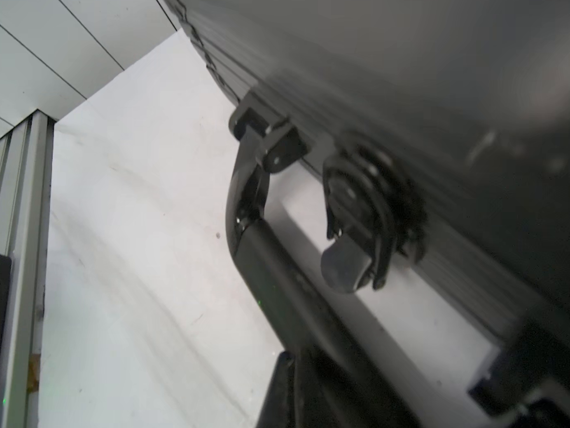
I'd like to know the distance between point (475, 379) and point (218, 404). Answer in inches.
4 inches
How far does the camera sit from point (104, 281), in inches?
7 inches
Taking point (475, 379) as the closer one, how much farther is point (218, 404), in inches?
1 inch
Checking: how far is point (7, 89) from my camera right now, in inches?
13 inches
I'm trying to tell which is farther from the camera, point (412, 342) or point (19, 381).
point (19, 381)
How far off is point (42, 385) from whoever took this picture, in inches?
6 inches
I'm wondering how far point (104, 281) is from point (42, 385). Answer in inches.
2 inches
